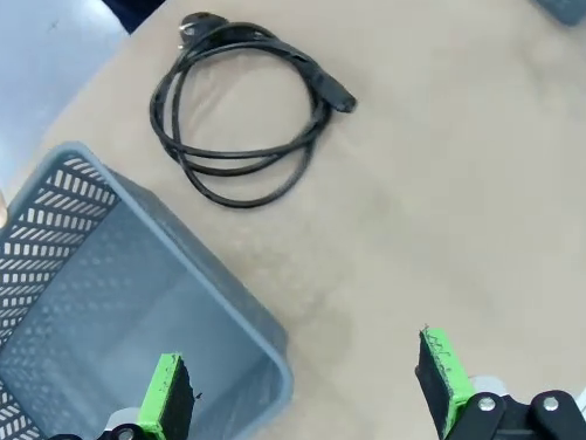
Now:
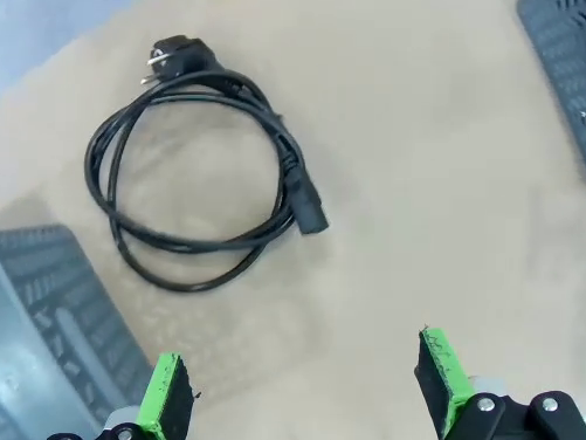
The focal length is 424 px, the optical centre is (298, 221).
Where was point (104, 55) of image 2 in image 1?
[144, 52]
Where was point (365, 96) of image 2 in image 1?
[351, 15]
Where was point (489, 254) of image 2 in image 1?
[503, 101]
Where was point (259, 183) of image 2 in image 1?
[293, 99]
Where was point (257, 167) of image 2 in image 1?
[288, 88]
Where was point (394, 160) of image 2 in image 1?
[392, 51]
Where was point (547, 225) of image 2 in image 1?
[542, 66]
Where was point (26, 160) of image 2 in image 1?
[99, 149]
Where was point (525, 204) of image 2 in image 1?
[514, 54]
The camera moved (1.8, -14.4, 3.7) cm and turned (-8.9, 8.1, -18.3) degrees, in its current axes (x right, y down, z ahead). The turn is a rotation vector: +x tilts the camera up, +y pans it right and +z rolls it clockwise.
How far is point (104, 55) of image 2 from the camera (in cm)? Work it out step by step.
Match in image 1: (144, 52)
Lens distortion: too large to triangulate
Estimated depth ≈ 29.5 cm
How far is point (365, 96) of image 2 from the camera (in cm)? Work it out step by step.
Match in image 1: (351, 15)
Lens distortion: too large to triangulate
Estimated depth ≈ 31.9 cm
